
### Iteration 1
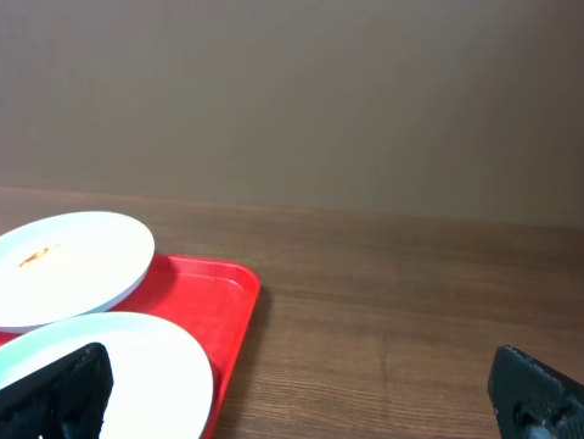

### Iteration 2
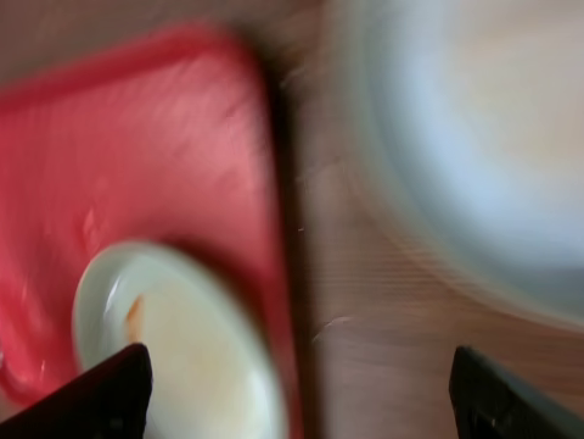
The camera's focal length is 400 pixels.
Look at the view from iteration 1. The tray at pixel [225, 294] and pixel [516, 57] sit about 46.5 centimetres from each other.
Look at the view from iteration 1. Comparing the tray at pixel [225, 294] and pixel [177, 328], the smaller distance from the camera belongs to pixel [177, 328].
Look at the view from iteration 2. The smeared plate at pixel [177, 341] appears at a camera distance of 26.3 centimetres.
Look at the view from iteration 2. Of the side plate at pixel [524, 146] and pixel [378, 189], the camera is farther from pixel [378, 189].
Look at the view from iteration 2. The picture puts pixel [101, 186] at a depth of 27.4 centimetres.
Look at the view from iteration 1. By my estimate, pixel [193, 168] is 61.4 centimetres from the camera.
